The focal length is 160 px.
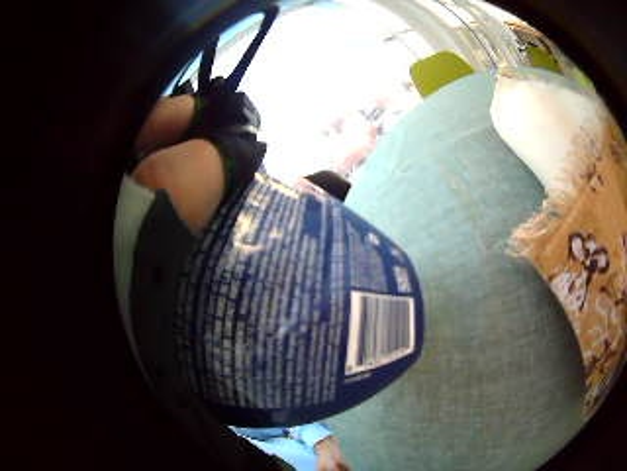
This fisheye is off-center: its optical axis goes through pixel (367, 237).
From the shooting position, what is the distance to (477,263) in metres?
0.10

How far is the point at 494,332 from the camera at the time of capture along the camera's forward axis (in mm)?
70
